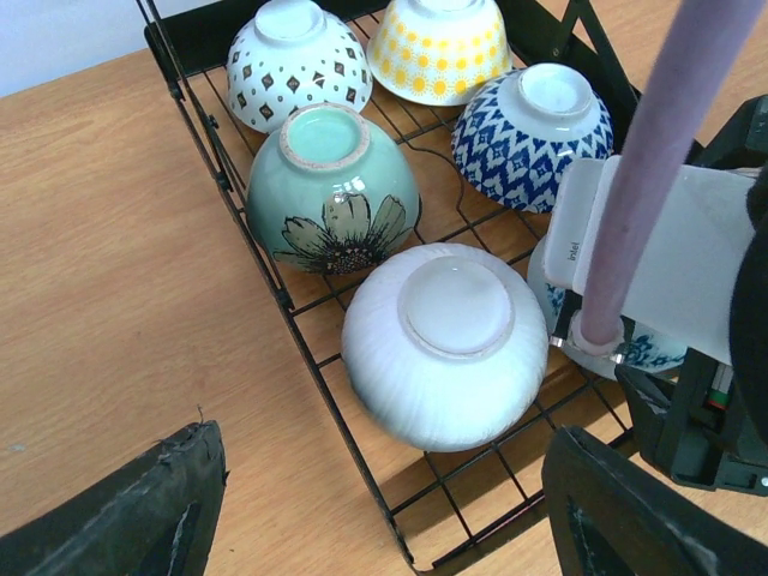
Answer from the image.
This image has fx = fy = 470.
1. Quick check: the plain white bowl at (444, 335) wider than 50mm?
Yes.
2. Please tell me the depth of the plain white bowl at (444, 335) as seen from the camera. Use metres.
Approx. 0.219m.
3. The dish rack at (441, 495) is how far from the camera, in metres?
Approx. 0.269m.
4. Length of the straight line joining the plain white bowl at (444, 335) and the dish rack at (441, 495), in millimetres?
Approx. 109mm.
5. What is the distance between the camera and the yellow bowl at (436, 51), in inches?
Approx. 13.5in.
